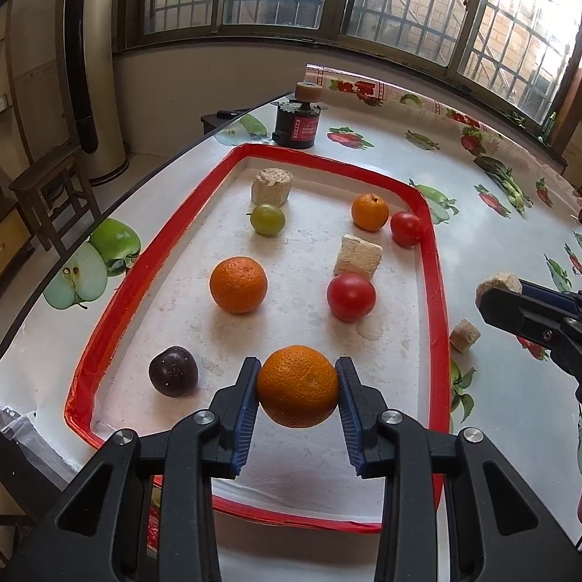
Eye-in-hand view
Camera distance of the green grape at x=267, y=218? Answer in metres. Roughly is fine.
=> Approximately 0.21m.
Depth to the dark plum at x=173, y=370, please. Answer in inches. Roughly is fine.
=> I'd estimate 5in.
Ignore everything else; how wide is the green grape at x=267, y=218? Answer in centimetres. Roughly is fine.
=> It measures about 3cm.
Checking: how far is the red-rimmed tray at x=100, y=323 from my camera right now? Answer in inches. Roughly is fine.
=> About 5in from the camera.
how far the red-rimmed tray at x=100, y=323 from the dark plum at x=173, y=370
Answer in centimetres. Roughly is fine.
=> 5cm or so.
